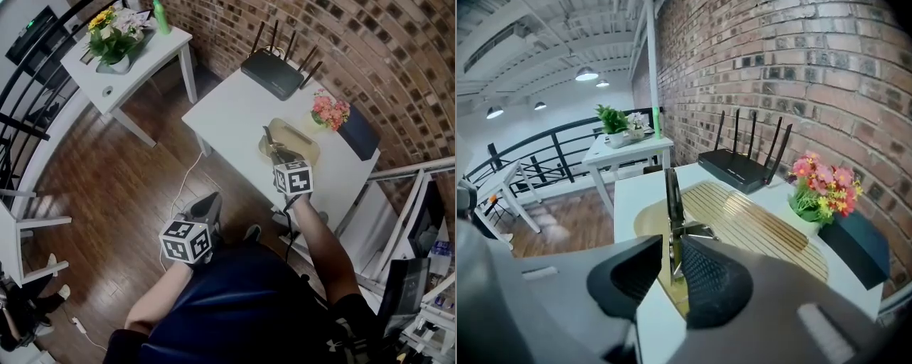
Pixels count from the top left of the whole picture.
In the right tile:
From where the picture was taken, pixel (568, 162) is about 5.1 ft away.
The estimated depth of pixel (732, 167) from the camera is 1.3 ft.
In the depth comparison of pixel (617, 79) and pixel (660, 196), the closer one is pixel (660, 196).
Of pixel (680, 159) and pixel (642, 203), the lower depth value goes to pixel (642, 203).
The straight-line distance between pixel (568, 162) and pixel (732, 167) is 8.1 ft.
